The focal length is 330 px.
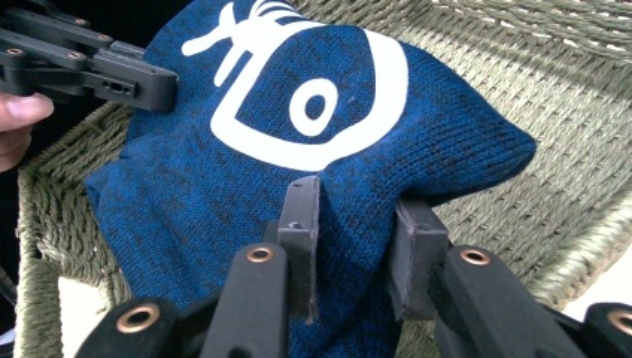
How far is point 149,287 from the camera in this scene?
137 mm

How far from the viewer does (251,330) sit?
0.050m

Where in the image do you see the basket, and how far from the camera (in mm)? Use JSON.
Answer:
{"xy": [567, 134], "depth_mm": 218}

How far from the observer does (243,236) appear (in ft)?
0.416

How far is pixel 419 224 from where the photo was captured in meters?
0.076

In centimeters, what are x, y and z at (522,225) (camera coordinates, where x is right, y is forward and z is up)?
(12.7, 19.8, -2.9)

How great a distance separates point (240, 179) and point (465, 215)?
0.504 feet

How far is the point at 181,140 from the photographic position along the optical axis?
171mm

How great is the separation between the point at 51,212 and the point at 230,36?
165 millimetres

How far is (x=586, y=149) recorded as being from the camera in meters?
0.208

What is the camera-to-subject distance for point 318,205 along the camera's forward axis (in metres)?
0.085

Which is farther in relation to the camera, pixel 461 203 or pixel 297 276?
pixel 461 203

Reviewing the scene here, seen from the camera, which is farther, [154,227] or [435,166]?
[154,227]

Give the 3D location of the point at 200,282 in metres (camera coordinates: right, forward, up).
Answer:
(-0.047, 0.132, -0.042)

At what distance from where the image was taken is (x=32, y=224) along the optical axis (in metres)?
0.189

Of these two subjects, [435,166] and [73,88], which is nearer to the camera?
[435,166]

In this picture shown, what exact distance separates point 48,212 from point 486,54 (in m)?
0.358

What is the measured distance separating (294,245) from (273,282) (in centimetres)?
1.4
